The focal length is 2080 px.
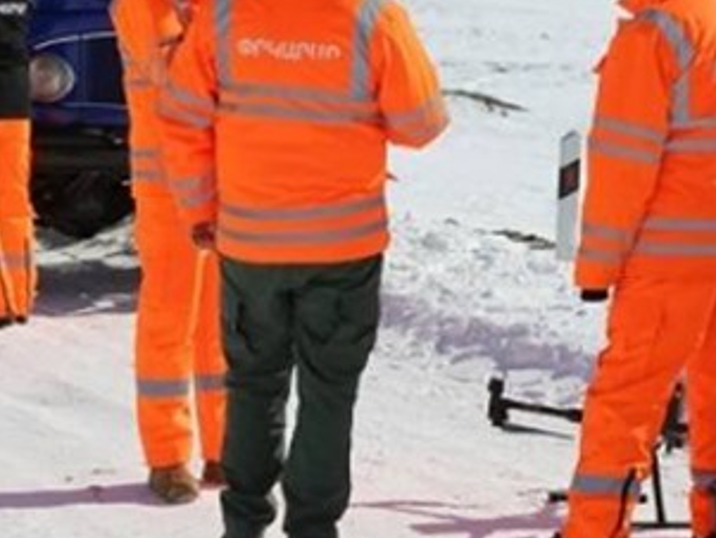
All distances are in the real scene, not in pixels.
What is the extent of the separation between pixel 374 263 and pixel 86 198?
230 inches

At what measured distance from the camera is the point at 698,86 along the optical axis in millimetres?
5491

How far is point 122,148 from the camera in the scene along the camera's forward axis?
32.9 feet

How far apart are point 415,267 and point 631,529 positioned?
4.37 metres

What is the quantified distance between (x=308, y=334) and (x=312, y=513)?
0.48 m

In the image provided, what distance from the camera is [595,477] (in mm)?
5683

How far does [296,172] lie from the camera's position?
17.9 feet

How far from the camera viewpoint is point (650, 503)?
22.0ft

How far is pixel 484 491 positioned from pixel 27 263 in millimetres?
3344

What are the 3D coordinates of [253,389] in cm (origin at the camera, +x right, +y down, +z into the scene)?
(-28, 32, 562)

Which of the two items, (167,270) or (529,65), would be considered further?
(529,65)

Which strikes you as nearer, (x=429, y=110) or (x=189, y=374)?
(x=429, y=110)

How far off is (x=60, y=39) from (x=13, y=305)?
1392 millimetres

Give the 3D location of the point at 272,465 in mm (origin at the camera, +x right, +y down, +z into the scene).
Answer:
(-233, 535, 5704)

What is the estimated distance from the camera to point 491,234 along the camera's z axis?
11517mm

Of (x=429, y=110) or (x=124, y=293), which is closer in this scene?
(x=429, y=110)

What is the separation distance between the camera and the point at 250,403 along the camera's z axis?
5.64m

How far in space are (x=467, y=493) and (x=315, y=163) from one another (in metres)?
1.73

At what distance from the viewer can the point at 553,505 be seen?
6.61m

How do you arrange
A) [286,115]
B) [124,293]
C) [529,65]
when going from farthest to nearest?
[529,65] > [124,293] > [286,115]

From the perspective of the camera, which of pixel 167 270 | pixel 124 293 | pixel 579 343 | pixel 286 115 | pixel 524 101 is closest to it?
pixel 286 115

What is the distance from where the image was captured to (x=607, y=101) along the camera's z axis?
5.50 meters

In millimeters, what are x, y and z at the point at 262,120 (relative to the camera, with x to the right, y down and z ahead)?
(-249, -390, 5470)
